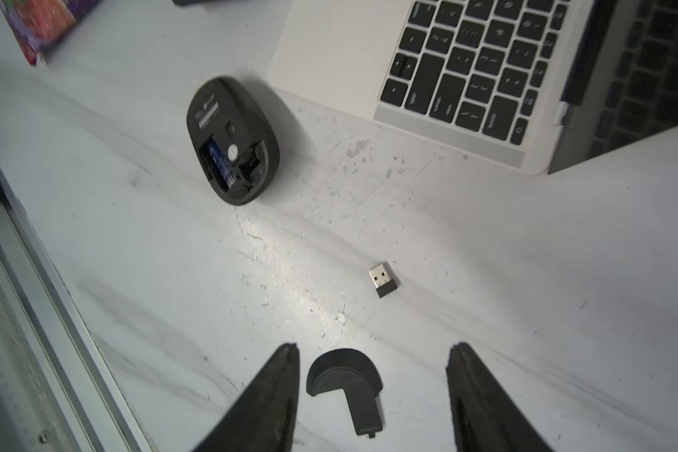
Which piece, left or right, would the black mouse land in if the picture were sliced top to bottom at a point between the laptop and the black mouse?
Left
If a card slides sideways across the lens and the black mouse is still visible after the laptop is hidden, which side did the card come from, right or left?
Right
